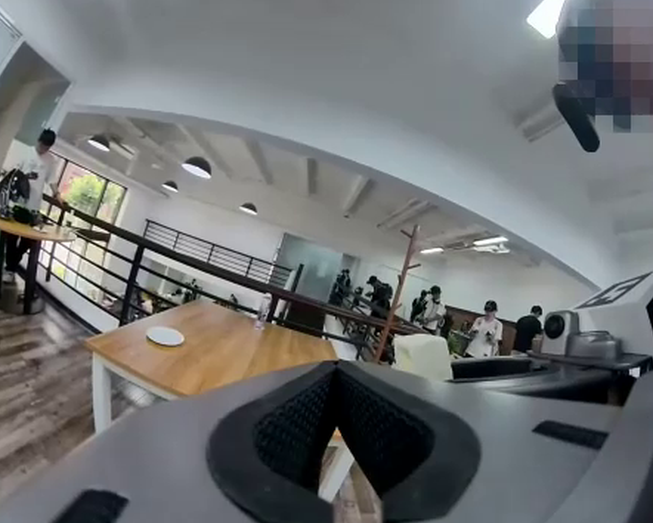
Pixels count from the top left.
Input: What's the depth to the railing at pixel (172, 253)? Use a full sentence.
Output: From the viewpoint of this photo, the railing at pixel (172, 253) is 1.631 m away.
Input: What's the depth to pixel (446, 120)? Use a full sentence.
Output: From the viewpoint of this photo, pixel (446, 120) is 1.820 m away.
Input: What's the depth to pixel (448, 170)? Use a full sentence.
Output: From the viewpoint of this photo, pixel (448, 170) is 1.764 m away.
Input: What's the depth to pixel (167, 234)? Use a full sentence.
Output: From the viewpoint of this photo, pixel (167, 234) is 7.137 m away.
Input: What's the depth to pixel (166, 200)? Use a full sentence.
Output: From the viewpoint of this photo, pixel (166, 200) is 7.188 m away.
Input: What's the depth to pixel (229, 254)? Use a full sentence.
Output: From the viewpoint of this photo, pixel (229, 254) is 7.497 m away.
